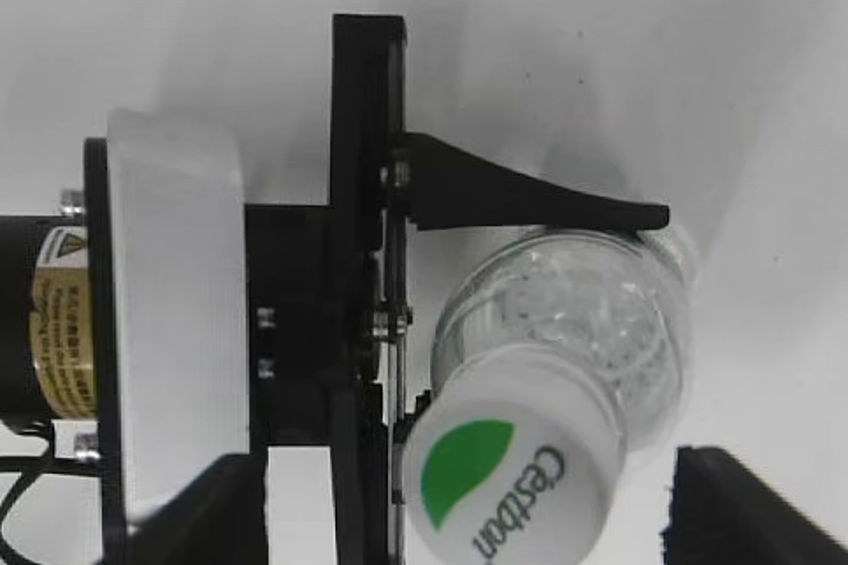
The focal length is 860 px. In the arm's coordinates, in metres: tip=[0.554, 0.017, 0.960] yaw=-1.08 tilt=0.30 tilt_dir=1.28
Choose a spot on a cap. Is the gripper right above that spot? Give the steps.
Cap: pixel (510, 481)
Spot straight below the gripper: (479, 495)
Gap right in the picture ≈ 0.004 m
Gap up in the picture ≈ 0.003 m
Picture right, in the arm's axes = (cos(yaw), sin(yaw)) = (cos(-1.08), sin(-1.08)) = (0.471, -0.882)
Picture up, in the arm's axes = (-sin(yaw), cos(yaw)) = (0.882, 0.471)
Move = gap right × picture right + gap up × picture up = 0.004 × (0.471, -0.882) + 0.003 × (0.882, 0.471) = (0.005, -0.002) m
Goal = tip + move = (0.554, 0.017) + (0.005, -0.002) = (0.559, 0.015) m
Length of the move = √(0.005² + (-0.002)²) = 0.005 m
Lined up (within 0.02 m)? 0.005 < 0.02, so yes
